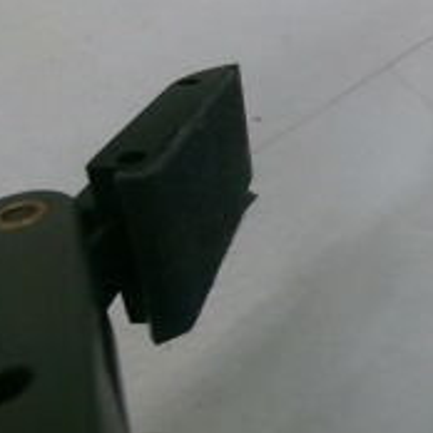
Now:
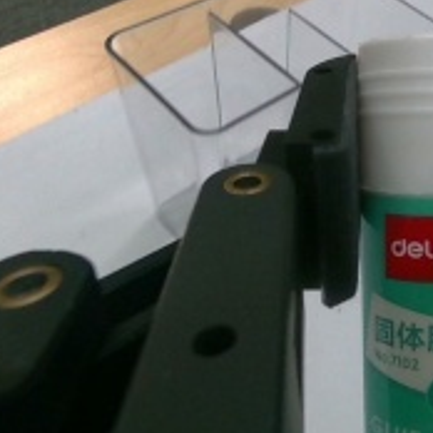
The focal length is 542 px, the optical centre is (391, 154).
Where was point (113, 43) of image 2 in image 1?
out of view
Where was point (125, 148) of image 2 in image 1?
out of view
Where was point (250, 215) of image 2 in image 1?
on the gripper
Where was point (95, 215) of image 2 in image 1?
out of view
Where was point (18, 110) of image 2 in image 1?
out of view
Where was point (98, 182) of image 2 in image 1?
out of view
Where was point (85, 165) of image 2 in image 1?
out of view
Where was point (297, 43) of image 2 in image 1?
out of view
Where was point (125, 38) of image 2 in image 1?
out of view
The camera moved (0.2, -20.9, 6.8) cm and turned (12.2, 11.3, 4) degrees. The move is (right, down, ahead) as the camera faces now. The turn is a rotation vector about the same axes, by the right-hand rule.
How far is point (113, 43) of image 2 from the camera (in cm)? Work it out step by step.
In image 1: out of view, so can't triangulate
Depth ≈ 18.4 cm
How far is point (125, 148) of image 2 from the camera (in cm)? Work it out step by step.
In image 1: out of view, so can't triangulate
Depth ≈ 28.1 cm
